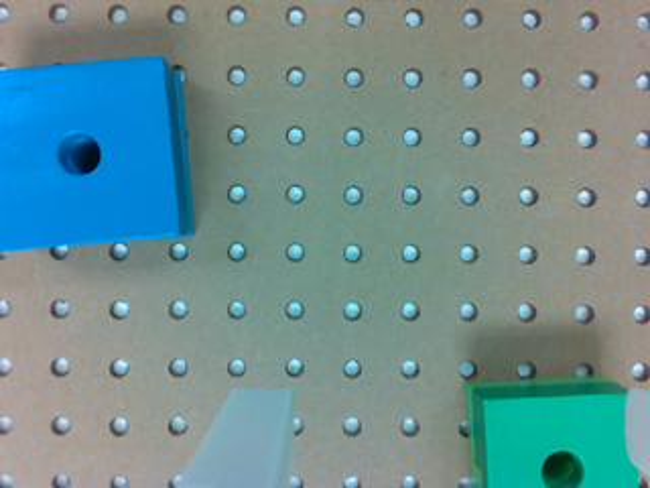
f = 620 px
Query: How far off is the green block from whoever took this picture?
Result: 24.4 cm
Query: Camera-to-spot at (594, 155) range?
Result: 27.2 cm
